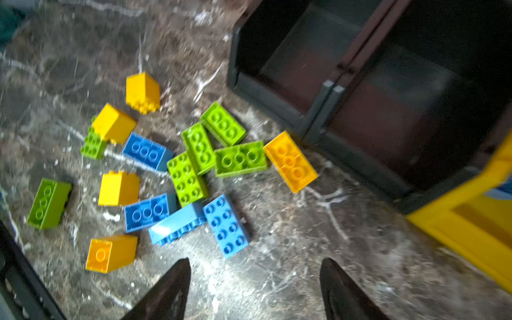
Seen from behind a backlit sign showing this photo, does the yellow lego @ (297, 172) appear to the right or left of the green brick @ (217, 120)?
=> Left
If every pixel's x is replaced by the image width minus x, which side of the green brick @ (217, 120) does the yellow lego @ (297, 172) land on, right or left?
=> Left
